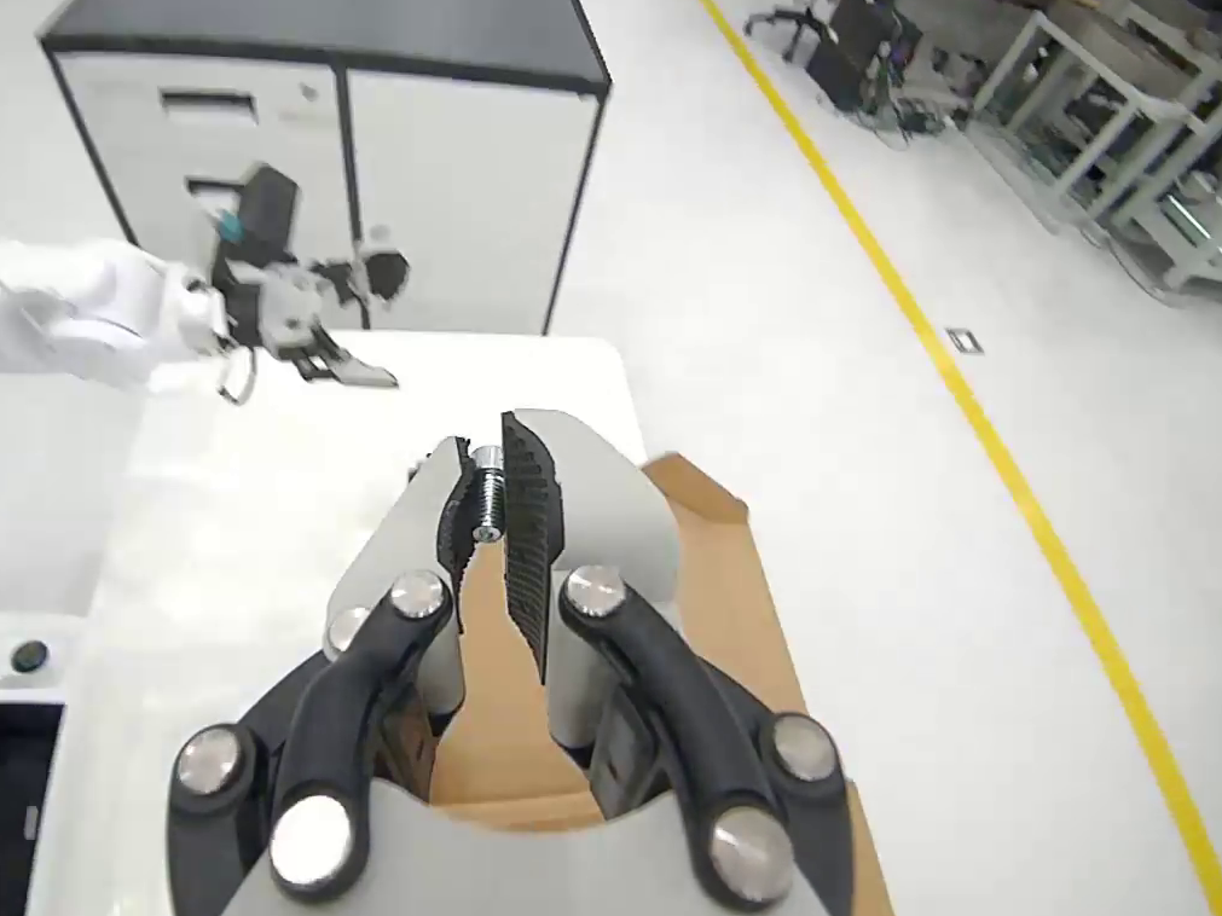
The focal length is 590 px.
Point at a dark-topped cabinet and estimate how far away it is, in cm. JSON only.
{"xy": [329, 125], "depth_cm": 82.0}
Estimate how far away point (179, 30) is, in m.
0.72
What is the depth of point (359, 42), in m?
0.76
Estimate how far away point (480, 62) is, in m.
0.78
